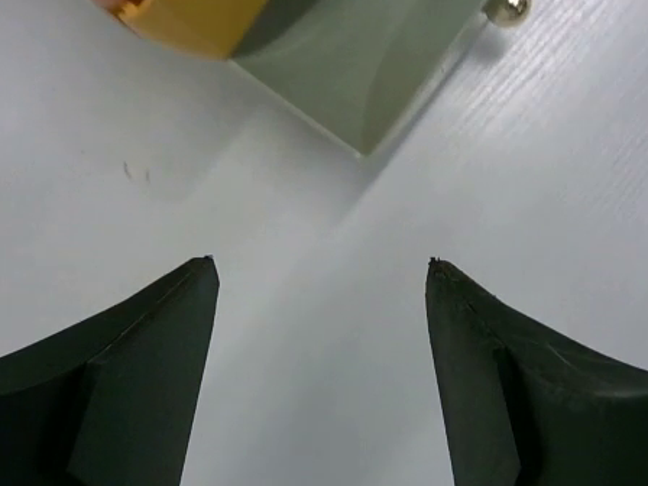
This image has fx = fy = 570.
more remote of point (13, 214) and point (129, 373): point (13, 214)
point (496, 480) distance from viewpoint: 8.8 cm
point (262, 278) observed depth: 38.9 cm
measured depth of point (514, 125): 34.1 cm
camera range to point (90, 240): 41.5 cm
true distance point (514, 125) to point (262, 278): 19.2 cm
